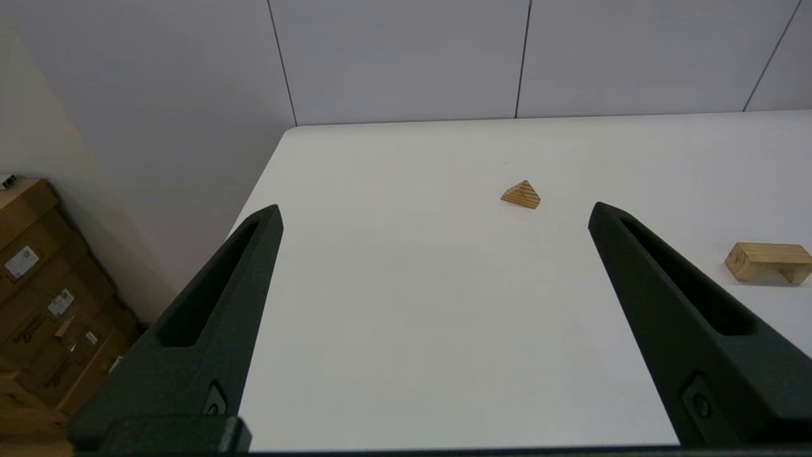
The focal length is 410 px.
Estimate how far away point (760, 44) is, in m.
0.648
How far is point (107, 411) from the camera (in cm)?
6.2
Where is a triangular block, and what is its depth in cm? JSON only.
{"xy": [523, 195], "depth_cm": 54.3}
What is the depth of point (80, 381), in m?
0.939
